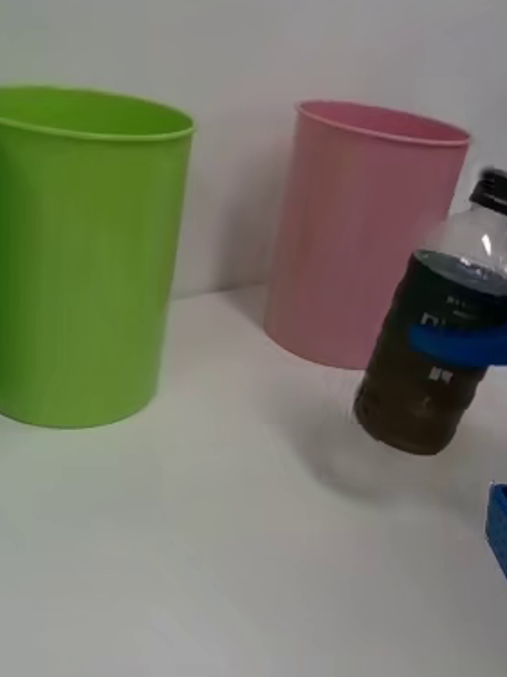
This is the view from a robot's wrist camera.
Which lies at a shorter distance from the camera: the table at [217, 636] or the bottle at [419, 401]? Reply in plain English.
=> the table
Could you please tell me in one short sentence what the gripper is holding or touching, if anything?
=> The gripper is holding a clear bottle of dark liquid.
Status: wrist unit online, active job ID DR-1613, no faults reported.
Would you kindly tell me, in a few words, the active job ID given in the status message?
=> DR-1613
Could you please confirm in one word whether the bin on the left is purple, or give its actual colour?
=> Green
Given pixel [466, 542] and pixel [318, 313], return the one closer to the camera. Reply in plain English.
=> The nearer one is pixel [466, 542].
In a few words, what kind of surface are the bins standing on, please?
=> A plain white surface
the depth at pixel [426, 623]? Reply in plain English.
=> Roughly 0.401 m from the viewpoint.
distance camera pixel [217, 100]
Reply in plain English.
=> The depth is 0.619 m.
